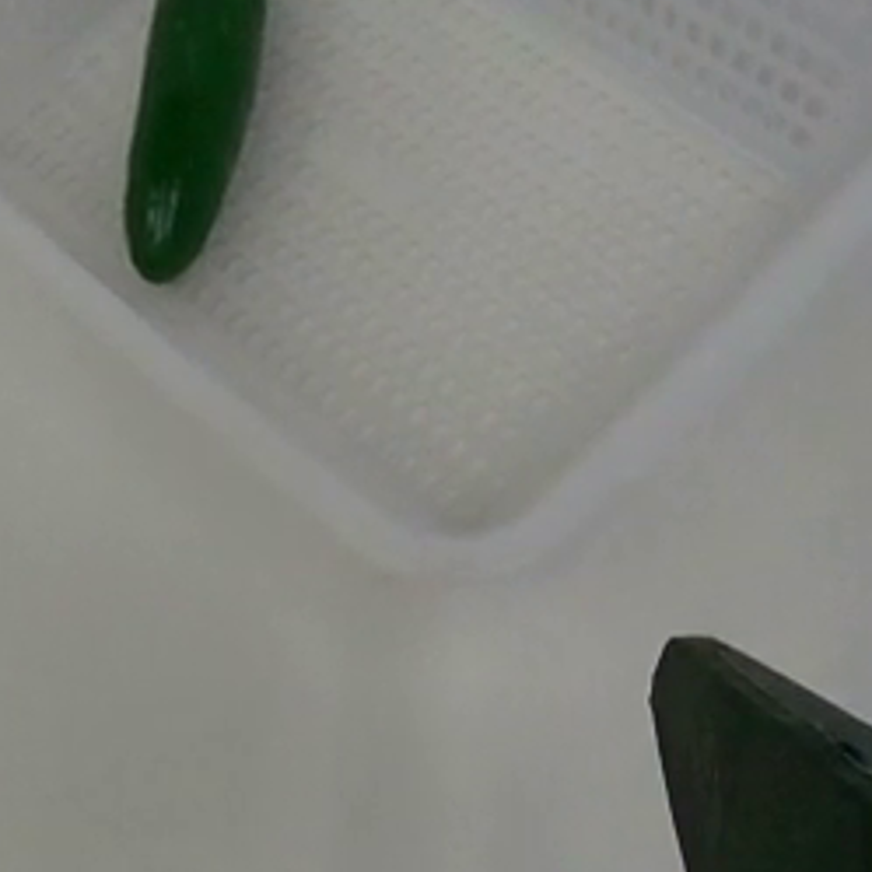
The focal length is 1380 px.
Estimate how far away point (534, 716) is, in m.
0.44
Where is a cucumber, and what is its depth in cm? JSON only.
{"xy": [204, 33], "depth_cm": 50.2}
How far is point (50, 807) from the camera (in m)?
0.45
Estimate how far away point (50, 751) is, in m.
0.45
